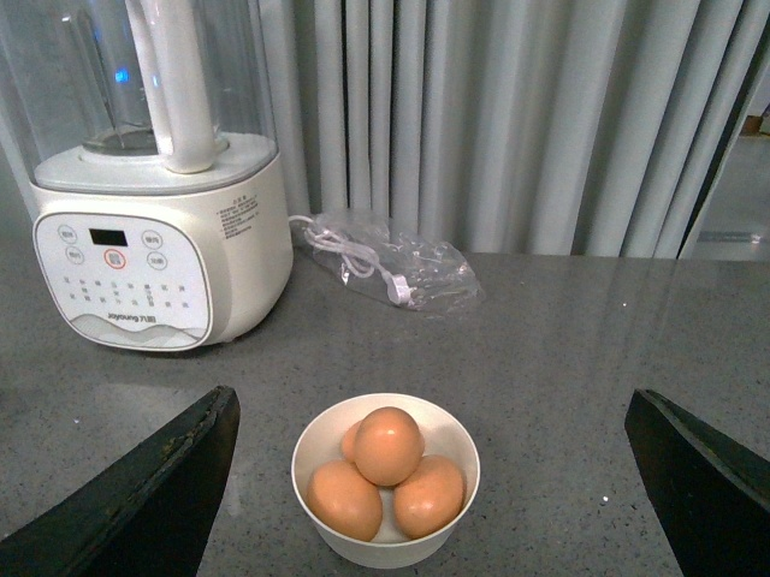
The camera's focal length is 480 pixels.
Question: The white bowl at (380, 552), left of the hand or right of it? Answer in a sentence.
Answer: With respect to the fingers, the white bowl at (380, 552) is located on the left.

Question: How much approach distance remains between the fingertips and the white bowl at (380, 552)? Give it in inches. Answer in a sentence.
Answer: The forward distance from the fingertips along the approach axis to the white bowl at (380, 552) is 3.2 inches.

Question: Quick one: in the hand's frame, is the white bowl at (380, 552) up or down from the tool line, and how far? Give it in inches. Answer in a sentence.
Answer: The TCP, moving up or down in the end effector's frame to center on the white bowl at (380, 552), needs to go 7.3 inches down.

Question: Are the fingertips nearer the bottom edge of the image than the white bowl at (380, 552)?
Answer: No.

